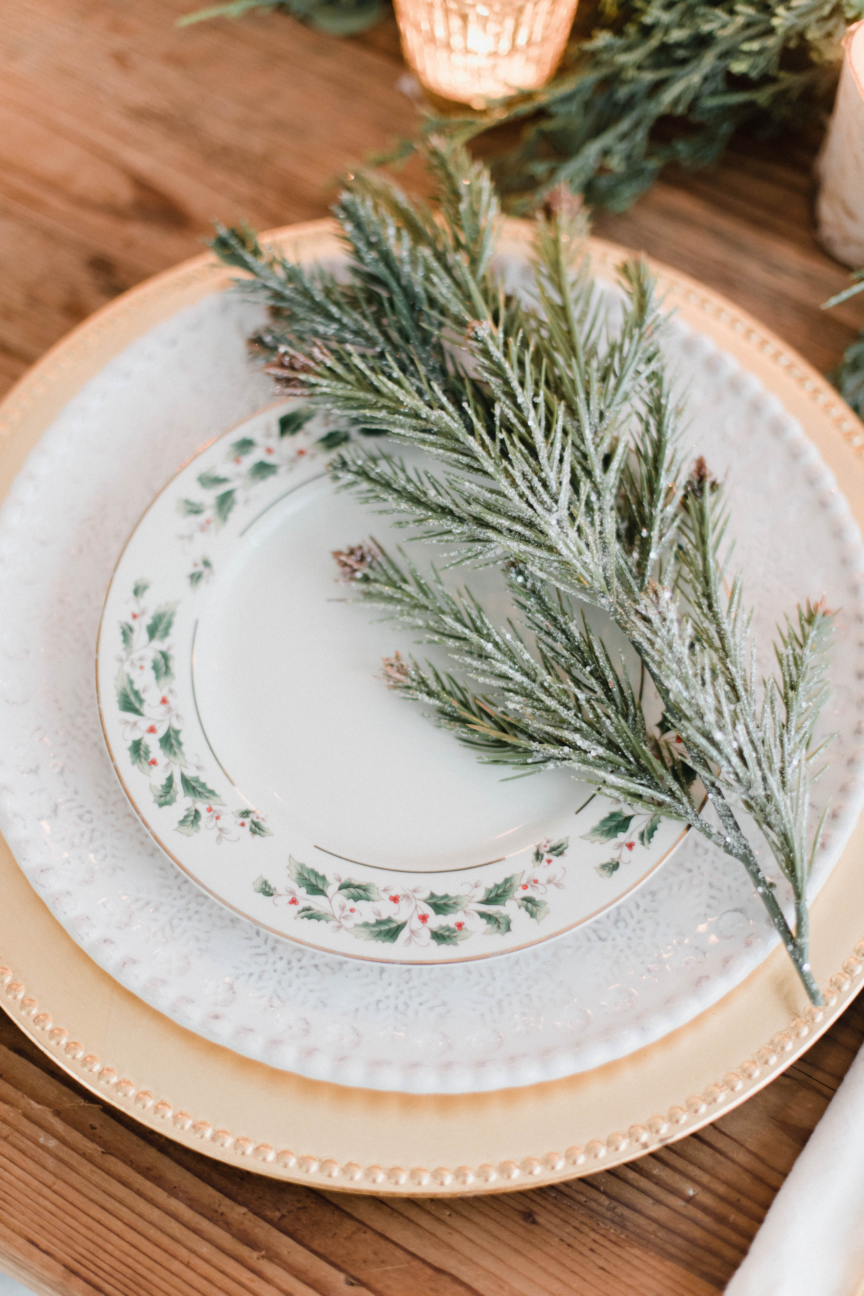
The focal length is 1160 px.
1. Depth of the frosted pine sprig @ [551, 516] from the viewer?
approximately 336 millimeters
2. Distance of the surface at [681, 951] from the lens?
approximately 352 millimeters
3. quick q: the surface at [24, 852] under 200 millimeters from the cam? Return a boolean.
false
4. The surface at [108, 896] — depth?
approximately 364 millimeters
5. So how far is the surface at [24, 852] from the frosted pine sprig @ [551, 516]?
approximately 195 millimeters
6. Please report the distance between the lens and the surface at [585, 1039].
approximately 341 millimeters
